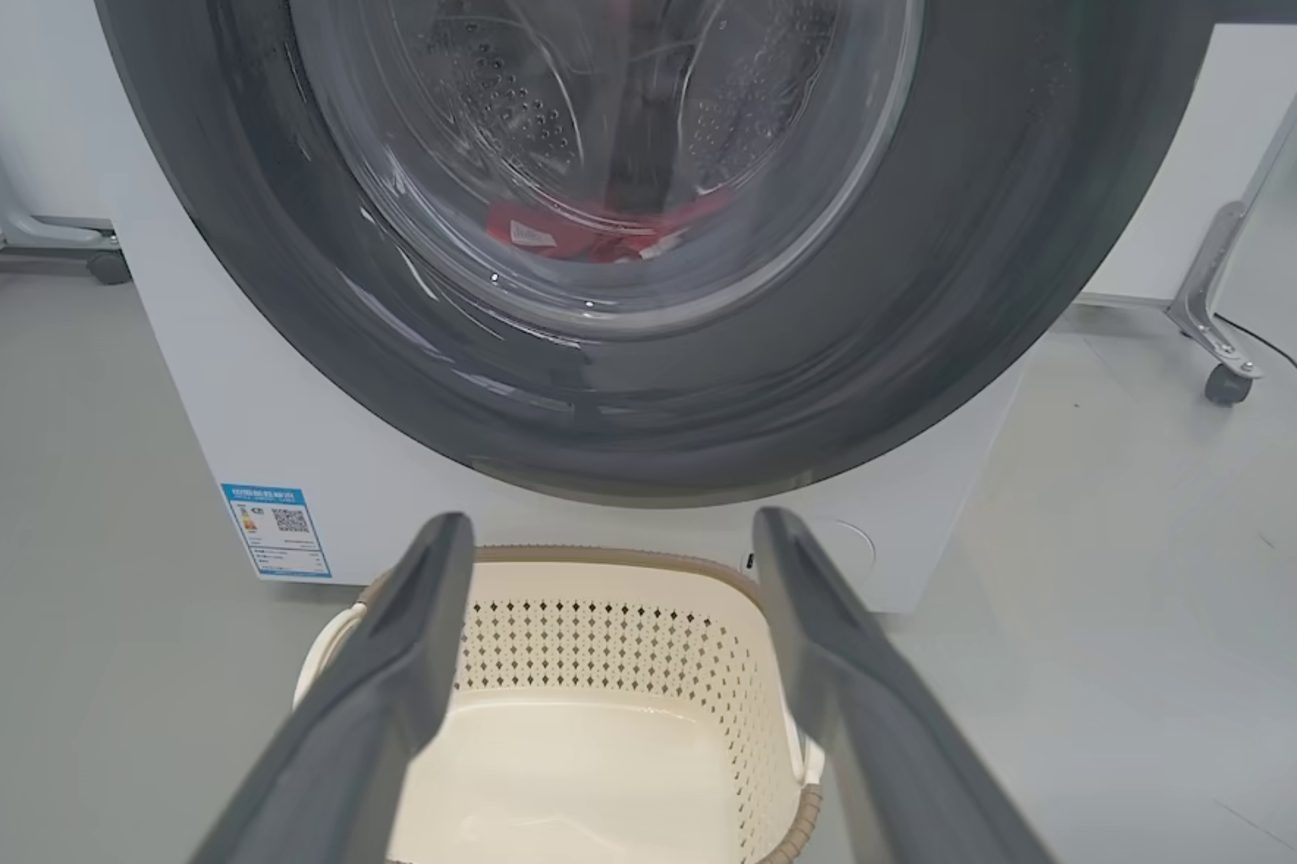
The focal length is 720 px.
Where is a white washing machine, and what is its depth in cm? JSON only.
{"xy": [597, 238], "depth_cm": 39.6}
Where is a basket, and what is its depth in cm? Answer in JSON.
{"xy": [559, 803], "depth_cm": 43.5}
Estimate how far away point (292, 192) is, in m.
0.351
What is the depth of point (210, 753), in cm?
44.1
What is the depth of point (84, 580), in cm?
51.0
